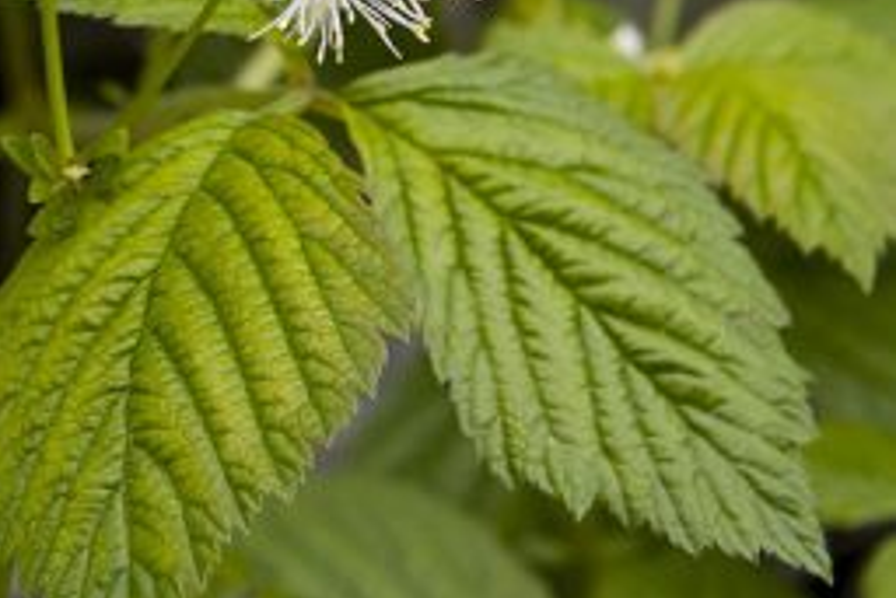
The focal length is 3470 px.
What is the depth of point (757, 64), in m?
0.389
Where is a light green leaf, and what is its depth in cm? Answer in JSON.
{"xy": [166, 372], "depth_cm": 29.2}
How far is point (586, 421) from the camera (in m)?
0.297
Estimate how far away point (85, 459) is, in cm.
28.9
